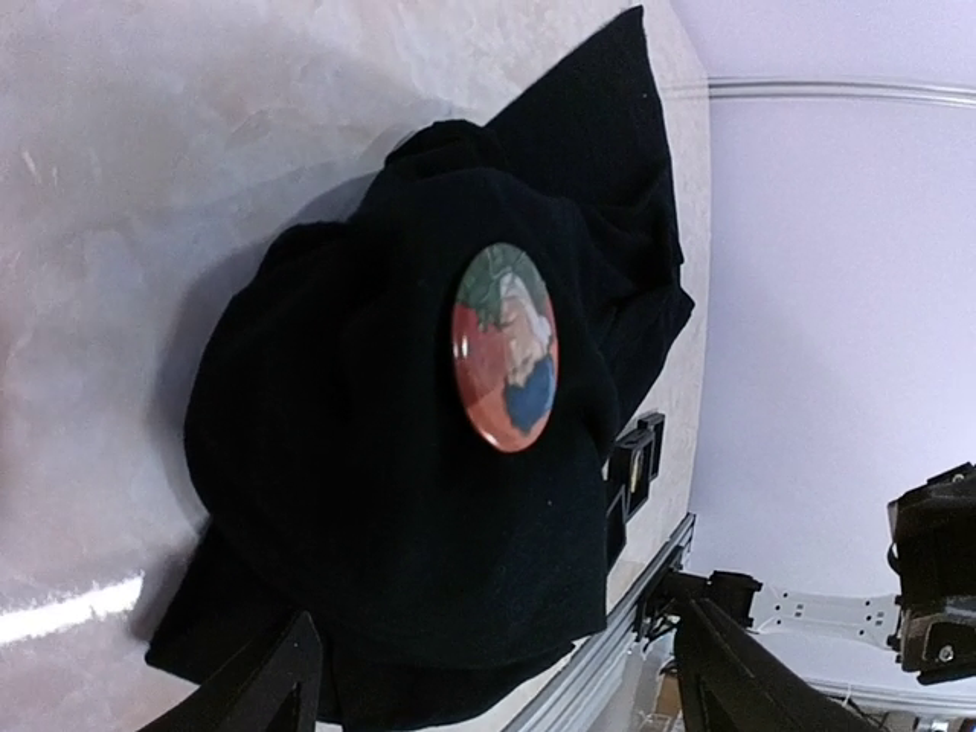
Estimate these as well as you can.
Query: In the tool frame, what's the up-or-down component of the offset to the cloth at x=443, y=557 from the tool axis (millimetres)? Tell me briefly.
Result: 4 mm up in the wrist view.
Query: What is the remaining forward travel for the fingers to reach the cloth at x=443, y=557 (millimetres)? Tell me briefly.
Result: 18 mm or so.
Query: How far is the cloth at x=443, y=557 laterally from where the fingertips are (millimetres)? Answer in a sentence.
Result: I'd say 9 mm to the left.
